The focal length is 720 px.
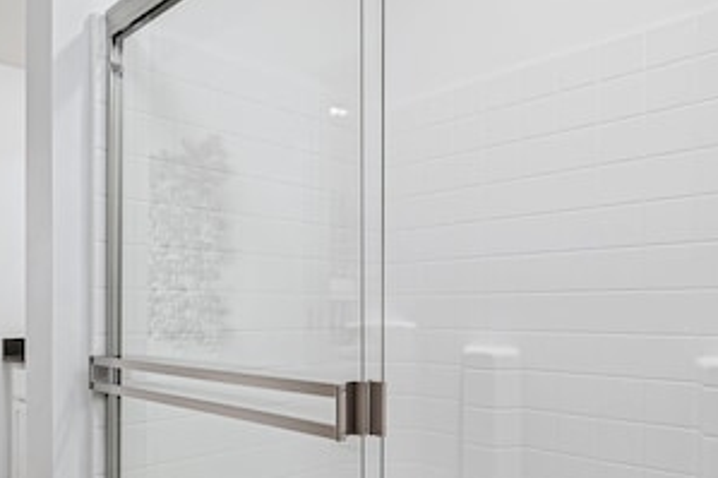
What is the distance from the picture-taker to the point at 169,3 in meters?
1.49

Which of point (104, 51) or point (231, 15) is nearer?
point (231, 15)

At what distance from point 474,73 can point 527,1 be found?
230mm

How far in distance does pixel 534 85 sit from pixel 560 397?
84cm

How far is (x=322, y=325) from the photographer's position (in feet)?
3.69

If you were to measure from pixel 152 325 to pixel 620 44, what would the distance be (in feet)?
4.34

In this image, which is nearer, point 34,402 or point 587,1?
point 34,402

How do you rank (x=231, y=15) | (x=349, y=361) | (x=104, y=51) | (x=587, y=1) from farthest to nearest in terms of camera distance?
(x=587, y=1) > (x=104, y=51) > (x=231, y=15) > (x=349, y=361)

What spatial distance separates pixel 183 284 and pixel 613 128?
1.14 metres

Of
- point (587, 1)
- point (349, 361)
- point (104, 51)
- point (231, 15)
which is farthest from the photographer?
point (587, 1)

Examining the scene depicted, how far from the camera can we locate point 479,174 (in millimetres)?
2149

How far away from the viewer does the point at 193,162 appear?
1.42 metres

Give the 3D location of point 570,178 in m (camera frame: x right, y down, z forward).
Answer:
(0.54, -0.15, 1.95)

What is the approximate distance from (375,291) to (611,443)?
3.17 ft

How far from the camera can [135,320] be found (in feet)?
4.93

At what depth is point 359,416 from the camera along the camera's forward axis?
1.06m

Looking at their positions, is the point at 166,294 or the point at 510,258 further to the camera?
the point at 510,258

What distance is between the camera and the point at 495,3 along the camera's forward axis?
2159 mm

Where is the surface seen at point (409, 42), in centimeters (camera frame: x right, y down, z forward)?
(15, -61, 236)

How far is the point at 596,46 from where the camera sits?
6.35ft

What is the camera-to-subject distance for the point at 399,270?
228 cm

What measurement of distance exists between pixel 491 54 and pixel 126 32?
1050mm

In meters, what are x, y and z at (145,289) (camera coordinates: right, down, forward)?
(-0.46, 0.11, 1.49)
